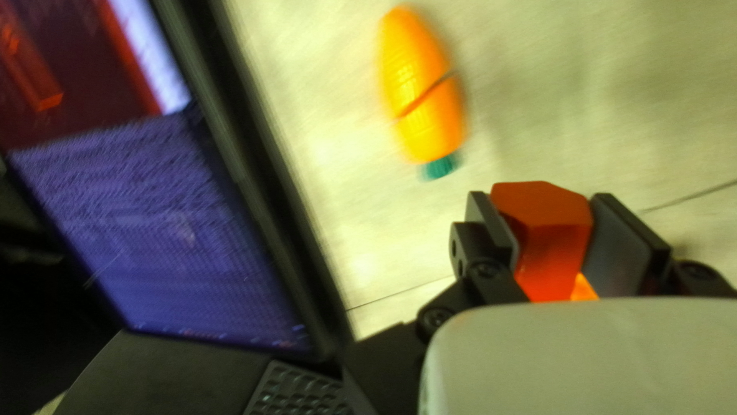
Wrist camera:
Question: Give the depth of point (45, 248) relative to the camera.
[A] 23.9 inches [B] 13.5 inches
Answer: B

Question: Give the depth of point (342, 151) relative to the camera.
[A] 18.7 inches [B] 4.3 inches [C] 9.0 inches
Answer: C

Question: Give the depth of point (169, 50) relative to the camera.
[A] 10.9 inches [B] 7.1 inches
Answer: B

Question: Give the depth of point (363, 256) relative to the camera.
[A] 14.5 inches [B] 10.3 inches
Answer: B

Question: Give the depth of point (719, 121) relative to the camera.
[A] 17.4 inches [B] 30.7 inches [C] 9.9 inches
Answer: C

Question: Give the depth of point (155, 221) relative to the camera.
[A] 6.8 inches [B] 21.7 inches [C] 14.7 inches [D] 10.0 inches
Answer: D

